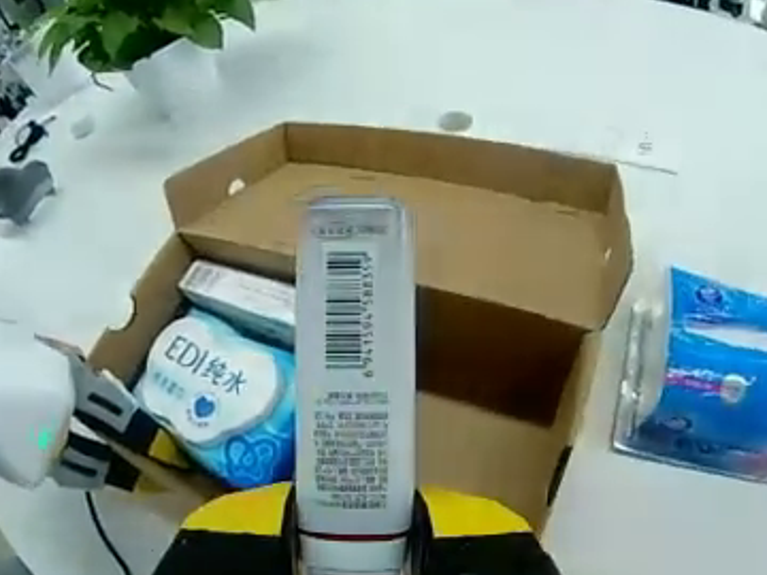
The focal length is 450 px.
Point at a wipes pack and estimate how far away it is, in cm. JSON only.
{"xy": [218, 386], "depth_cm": 26.5}
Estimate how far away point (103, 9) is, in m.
0.49
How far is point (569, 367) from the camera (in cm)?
22.1
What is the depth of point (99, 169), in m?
0.65
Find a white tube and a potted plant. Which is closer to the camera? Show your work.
White tube: pixel (356, 256), depth: about 10.0 cm
Potted plant: pixel (143, 7), depth: about 50.2 cm
Compare the depths: 10.0 < 50.2
Answer: white tube
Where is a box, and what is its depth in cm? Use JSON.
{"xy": [523, 226], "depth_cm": 28.7}
